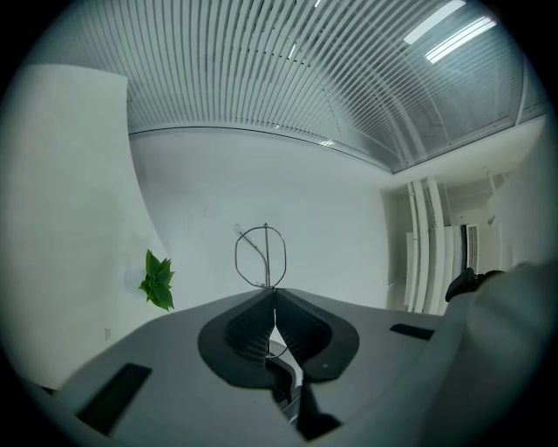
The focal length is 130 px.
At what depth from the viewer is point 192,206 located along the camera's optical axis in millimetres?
575

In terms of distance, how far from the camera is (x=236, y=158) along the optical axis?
0.57 metres

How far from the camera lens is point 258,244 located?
0.66m

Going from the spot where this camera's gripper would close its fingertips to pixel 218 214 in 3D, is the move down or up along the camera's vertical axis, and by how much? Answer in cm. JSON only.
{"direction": "up", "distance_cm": 9.3}

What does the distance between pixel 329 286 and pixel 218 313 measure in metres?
0.84

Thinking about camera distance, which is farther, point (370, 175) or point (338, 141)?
point (370, 175)

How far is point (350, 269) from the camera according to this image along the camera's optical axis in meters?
0.83

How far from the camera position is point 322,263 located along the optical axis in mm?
756

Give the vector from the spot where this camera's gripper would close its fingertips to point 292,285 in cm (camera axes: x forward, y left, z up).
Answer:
(56.9, -6.2, -29.1)

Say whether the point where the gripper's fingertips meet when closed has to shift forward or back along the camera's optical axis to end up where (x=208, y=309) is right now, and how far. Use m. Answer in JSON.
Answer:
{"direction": "back", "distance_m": 0.041}

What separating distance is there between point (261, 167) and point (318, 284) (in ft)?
2.40

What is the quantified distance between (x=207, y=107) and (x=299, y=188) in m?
0.61

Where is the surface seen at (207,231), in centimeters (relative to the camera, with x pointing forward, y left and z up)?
(58.9, 35.2, -4.6)

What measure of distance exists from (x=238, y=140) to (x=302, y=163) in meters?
0.35

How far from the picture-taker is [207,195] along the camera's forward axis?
0.61 metres

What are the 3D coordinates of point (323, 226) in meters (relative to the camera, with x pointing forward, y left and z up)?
(0.794, -0.269, -0.027)

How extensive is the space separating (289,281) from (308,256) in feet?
0.58

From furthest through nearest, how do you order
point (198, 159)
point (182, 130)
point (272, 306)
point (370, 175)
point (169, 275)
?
point (370, 175) → point (198, 159) → point (182, 130) → point (169, 275) → point (272, 306)

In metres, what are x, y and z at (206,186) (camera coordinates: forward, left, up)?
(0.606, 0.373, 0.182)

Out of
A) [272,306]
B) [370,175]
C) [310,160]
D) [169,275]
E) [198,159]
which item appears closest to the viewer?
[272,306]

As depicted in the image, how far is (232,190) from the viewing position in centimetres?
64.9

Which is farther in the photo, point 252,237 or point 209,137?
point 252,237

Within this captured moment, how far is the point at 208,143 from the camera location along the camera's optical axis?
1.564 feet

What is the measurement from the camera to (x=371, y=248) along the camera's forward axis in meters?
0.94

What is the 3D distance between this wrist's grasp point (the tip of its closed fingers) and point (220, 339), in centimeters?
7.3

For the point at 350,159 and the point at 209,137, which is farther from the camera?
the point at 350,159

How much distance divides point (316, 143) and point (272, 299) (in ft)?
2.27
